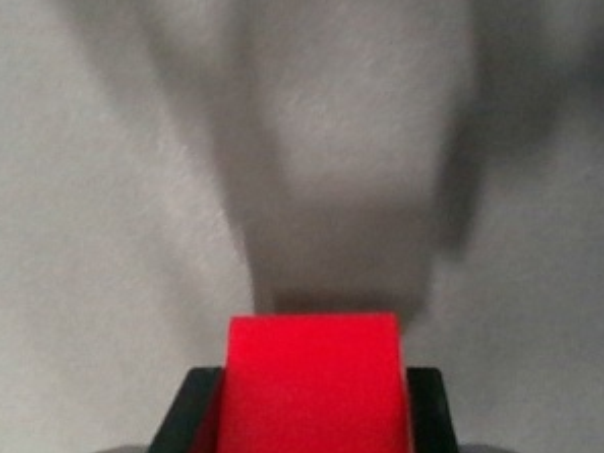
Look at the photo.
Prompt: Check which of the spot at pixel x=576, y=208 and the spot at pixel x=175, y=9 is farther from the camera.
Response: spot at pixel x=576, y=208

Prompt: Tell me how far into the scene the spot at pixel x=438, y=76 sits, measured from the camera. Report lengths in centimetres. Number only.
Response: 14.1

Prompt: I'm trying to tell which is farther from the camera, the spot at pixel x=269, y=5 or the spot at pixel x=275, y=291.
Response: spot at pixel x=275, y=291

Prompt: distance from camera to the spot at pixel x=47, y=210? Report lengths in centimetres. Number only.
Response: 16.5

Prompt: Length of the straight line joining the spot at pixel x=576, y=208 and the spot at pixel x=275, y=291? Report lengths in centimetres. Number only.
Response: 6.7

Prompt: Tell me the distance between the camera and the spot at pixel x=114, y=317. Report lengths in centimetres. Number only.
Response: 18.4

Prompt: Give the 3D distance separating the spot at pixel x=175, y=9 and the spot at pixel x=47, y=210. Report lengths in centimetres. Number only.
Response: 5.4

